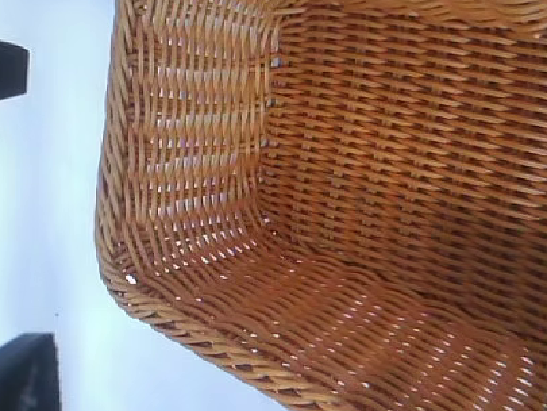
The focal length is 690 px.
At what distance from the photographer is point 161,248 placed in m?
0.35

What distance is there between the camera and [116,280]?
1.098ft

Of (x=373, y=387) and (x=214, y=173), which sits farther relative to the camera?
(x=214, y=173)

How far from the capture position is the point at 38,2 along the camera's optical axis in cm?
52.0

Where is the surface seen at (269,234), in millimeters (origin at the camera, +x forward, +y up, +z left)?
(367, -16, 2)

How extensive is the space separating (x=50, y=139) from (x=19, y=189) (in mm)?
64

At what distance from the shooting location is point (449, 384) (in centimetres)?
25.2

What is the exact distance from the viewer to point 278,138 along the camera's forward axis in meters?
0.36

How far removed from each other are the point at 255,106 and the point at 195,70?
0.04 metres

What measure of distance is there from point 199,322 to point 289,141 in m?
0.10

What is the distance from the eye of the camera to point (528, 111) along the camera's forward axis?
26.9 centimetres

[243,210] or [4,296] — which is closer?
[243,210]

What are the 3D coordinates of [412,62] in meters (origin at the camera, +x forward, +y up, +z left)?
(0.302, 0.063, -0.062)

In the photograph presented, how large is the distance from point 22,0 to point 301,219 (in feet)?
1.05

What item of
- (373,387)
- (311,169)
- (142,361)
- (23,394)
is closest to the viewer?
(23,394)

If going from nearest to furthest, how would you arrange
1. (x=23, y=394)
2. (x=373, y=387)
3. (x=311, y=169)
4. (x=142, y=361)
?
(x=23, y=394), (x=373, y=387), (x=311, y=169), (x=142, y=361)

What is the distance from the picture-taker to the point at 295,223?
353mm

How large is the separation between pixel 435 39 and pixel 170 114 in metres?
0.13

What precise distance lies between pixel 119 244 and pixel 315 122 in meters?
0.11

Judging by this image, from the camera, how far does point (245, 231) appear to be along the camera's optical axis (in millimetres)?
369

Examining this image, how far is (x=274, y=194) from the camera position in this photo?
362mm

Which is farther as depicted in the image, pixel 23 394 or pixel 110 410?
pixel 110 410

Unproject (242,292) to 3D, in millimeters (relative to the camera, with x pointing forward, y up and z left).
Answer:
(325, -41, 15)
